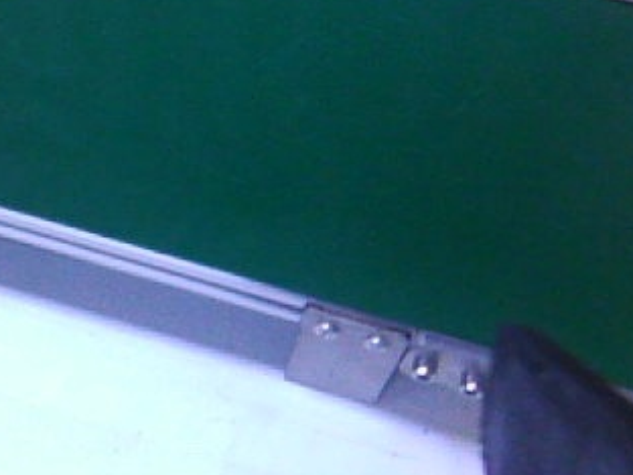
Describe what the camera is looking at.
A plain dark green surface fills most of the upper part of the view, bordered by a grey metal rail with a bracket and shiny fasteners. Below the rail is a bright white area. A dark, blurry shape, probably part of the gripper, pokes in at the lower right.
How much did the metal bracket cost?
The photo can't tell me what the bracket cost.
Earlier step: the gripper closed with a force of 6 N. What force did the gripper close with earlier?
6 N.
How far does point x=404, y=388 lie from the point of view of this shot, in cm? Tell me briefly.
37.6 cm or so.
How far apart, point to point, are point x=412, y=368 and the green belt at x=163, y=63, in cm? Tell me briefly.
Close to 13.1 cm.
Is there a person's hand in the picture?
No, there isn't.
